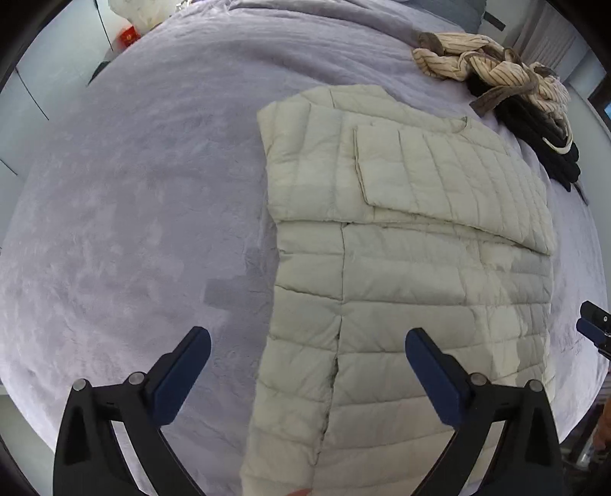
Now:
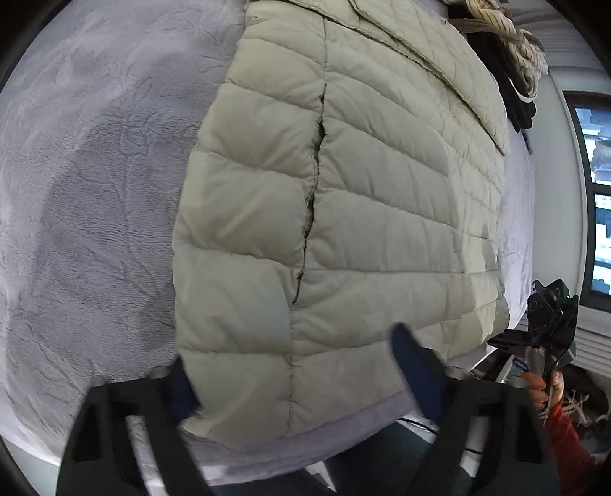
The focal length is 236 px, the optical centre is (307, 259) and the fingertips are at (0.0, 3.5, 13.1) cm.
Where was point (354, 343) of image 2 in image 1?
[358, 486]
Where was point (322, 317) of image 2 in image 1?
[333, 472]
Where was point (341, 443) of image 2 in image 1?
out of view
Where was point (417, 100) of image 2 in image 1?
[434, 283]
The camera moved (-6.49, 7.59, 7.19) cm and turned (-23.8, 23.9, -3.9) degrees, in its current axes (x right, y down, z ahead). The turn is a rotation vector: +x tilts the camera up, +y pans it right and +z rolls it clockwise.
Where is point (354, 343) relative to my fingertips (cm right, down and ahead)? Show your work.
Same point in image 1: (358, 486)
Lens distortion: too large to triangulate
Estimated depth ≈ 12.6 cm
Right of the camera ≈ 2.6 cm
Down from the camera ≈ 4.7 cm
From the fingertips = (right, down, depth) − fingertips = (2.6, 4.7, 12.6) − (0.0, 3.5, 13.1) = (2.6, 1.2, -0.5) cm
Between the fingers? maybe
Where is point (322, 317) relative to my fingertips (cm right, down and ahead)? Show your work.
Same point in image 1: (333, 472)
Lens distortion: too large to triangulate
Estimated depth ≈ 11.6 cm
Right of the camera = (x − centre x) × depth ÷ focal length = (322 − 307) × 11.6 ÷ 236 = 0.7 cm
Down from the camera = (y − centre y) × depth ÷ focal length = (317 − 259) × 11.6 ÷ 236 = 2.9 cm
From the fingertips = (right, down, depth) − fingertips = (0.7, 2.9, 11.6) − (0.0, 3.5, 13.1) = (0.7, -0.6, -1.5) cm
Between the fingers? yes
